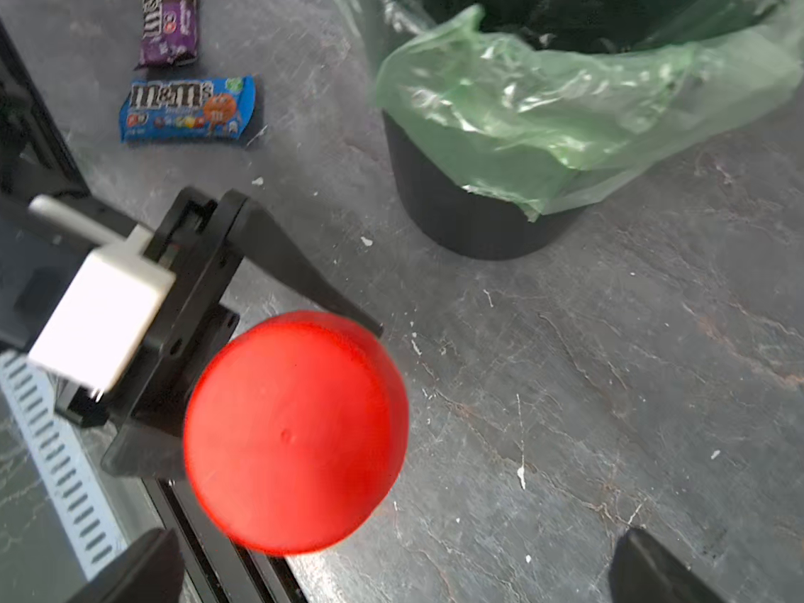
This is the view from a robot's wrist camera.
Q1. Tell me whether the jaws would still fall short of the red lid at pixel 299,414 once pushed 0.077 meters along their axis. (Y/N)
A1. N

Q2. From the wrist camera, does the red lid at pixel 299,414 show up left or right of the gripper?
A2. left

